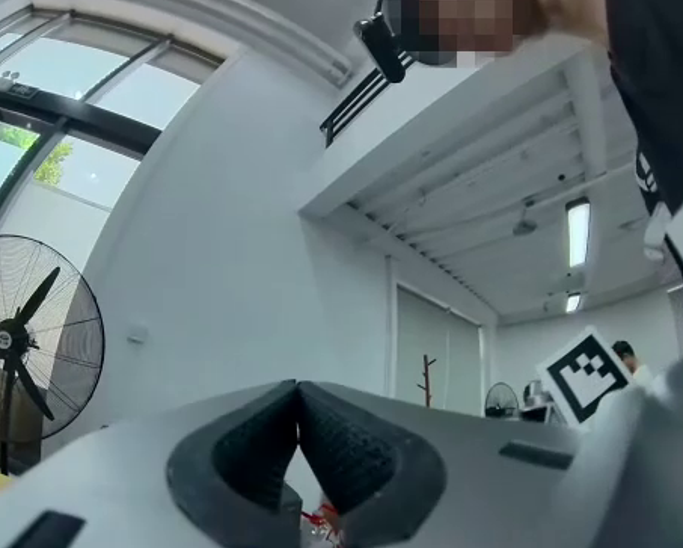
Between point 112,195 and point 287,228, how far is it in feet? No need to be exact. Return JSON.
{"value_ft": 5}
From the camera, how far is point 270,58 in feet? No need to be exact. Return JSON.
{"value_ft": 8}
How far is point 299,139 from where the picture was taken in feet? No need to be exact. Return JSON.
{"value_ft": 7}
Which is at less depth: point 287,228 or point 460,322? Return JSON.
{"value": "point 287,228"}
